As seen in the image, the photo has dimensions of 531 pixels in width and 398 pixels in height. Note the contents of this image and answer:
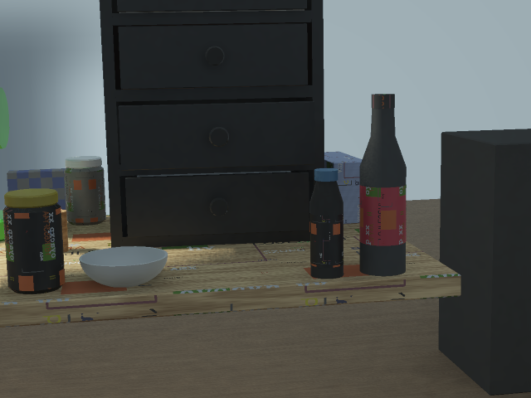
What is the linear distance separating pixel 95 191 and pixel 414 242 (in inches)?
136.81

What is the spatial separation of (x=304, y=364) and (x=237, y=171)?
1740 millimetres

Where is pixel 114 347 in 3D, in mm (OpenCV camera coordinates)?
(-542, 531, 3168)

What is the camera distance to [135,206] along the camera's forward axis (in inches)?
51.52

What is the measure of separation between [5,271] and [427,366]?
1.978m

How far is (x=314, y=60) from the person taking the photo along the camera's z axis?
4.299ft

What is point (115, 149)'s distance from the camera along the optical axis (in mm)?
1304

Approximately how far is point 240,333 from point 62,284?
2.230 metres

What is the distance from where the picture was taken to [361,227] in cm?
114.5

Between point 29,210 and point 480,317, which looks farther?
point 480,317

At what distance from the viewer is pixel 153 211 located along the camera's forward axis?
1.313 meters

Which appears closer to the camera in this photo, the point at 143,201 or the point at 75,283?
the point at 75,283

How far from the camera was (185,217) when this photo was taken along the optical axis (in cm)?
131.8

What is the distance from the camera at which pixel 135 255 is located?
3.847 feet

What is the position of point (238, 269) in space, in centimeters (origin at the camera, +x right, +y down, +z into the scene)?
(-3.6, 9.5, 118.3)

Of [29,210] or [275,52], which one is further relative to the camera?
[275,52]

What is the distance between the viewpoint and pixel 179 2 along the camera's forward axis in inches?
49.91
